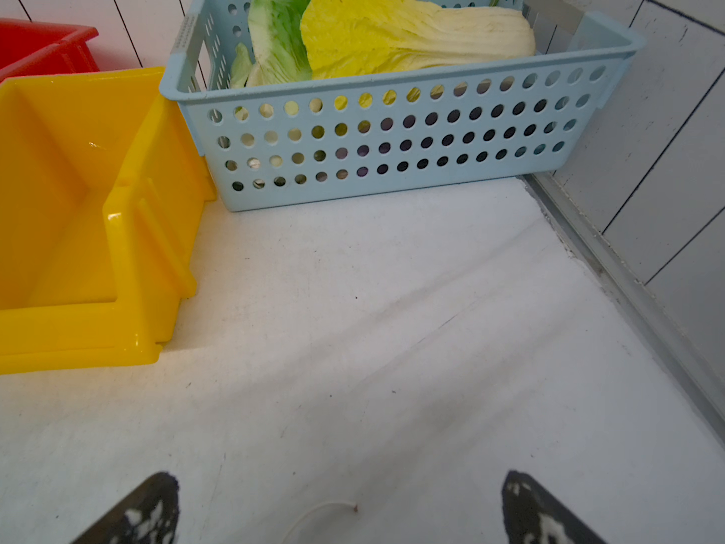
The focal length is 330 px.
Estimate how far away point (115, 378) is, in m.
0.182
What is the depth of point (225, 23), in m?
0.314
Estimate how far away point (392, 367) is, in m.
0.179
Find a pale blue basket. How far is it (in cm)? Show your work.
Pixel: (504, 119)
Opposite edges: (179, 105), (602, 105)
Size in the image = 602 − 179 = 423 px
Actual size ≈ 27.4 cm
Distance from the camera = focal length × actual size / size in the image = 330 × 27.4 / 423 = 21.4 cm
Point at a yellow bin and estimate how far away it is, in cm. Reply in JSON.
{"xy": [36, 227], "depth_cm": 22.4}
